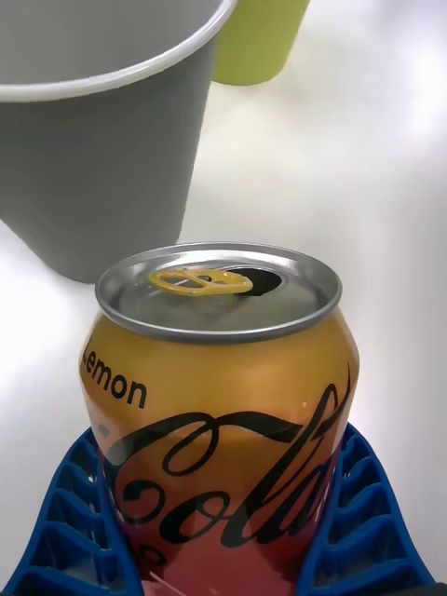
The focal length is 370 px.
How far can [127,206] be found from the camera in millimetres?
245

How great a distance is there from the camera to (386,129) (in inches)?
19.23

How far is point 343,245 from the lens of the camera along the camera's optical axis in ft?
1.34

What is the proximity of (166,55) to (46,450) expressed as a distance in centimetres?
29.0

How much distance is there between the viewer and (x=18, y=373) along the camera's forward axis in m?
0.31

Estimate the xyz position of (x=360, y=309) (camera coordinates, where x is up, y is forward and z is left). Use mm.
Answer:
(-10, 379, -144)

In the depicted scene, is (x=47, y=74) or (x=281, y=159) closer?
(x=47, y=74)

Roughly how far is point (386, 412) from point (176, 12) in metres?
0.37

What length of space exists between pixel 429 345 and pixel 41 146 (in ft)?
1.25

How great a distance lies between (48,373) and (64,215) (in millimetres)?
153

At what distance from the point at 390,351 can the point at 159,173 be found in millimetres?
280

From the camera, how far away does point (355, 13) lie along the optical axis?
581 mm

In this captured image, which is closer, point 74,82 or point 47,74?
point 74,82

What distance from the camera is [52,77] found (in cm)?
31.6

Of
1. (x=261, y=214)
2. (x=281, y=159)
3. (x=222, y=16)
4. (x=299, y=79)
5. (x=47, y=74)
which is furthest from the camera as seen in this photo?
(x=299, y=79)

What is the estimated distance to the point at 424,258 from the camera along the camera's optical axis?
416mm

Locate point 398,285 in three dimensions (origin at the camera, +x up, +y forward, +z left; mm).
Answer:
(16, 397, -192)

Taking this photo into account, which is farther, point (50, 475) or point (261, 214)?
point (261, 214)

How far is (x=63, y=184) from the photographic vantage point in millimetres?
201

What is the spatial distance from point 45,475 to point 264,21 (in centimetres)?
49.9

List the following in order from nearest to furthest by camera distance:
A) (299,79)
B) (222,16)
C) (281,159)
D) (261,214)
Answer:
(222,16), (261,214), (281,159), (299,79)

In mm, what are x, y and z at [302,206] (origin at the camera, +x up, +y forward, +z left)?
(108, 420, -92)

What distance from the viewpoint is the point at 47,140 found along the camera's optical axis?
0.542ft
